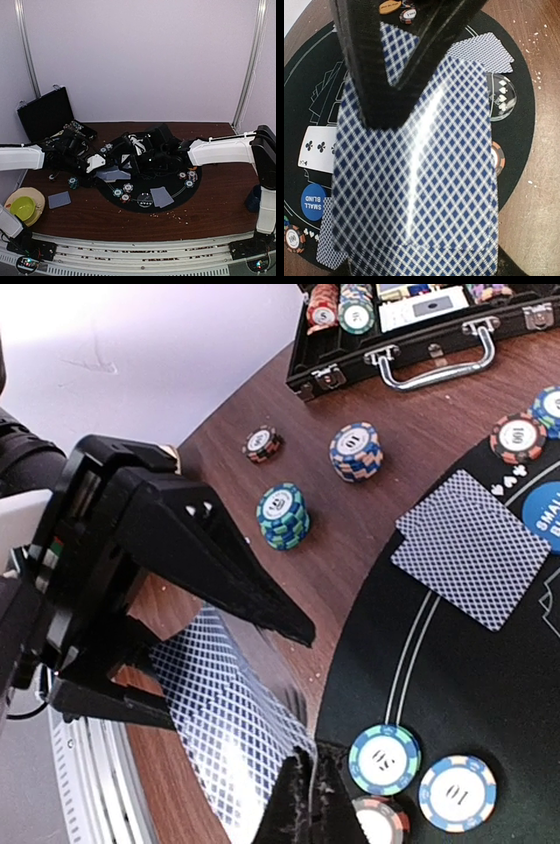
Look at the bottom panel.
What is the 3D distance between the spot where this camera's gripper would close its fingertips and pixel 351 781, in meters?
0.13

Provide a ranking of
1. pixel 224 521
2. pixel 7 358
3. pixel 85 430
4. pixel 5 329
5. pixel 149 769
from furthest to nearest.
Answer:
1. pixel 85 430
2. pixel 7 358
3. pixel 5 329
4. pixel 149 769
5. pixel 224 521

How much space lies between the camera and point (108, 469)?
0.376ft

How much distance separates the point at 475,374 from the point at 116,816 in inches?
19.83

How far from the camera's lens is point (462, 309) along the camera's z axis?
0.27m

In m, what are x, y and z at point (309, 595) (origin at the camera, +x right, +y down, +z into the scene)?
(0.021, 0.023, 0.281)

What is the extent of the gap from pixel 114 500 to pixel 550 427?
0.26 m

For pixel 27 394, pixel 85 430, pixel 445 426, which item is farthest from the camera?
pixel 85 430

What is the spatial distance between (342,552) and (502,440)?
0.458ft

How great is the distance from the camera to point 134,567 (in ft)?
0.54

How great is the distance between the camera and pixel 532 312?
0.23m

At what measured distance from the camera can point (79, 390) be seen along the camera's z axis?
459 mm

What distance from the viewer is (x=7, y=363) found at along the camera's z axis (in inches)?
15.34

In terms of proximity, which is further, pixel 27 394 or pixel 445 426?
pixel 27 394

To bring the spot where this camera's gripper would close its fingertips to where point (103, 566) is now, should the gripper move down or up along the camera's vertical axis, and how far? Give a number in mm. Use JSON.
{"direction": "up", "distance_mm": 53}

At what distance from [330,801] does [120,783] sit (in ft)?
1.06

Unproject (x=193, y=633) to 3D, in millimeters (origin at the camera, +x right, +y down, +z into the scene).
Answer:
(-35, 28, 157)

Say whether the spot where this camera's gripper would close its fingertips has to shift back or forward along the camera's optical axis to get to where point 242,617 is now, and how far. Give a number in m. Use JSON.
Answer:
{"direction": "forward", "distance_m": 0.038}

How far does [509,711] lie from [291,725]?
0.13m

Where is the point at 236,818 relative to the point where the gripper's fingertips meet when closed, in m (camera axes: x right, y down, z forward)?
(-0.021, 0.022, 0.008)

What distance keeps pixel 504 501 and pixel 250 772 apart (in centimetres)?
21.6

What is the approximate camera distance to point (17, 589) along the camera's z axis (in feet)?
0.27

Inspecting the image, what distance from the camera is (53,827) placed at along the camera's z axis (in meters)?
0.34

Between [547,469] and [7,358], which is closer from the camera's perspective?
[547,469]

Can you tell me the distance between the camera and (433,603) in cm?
22.3

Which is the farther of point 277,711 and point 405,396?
point 405,396

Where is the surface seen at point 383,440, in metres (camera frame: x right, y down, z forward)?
(0.084, -0.102, 0.306)
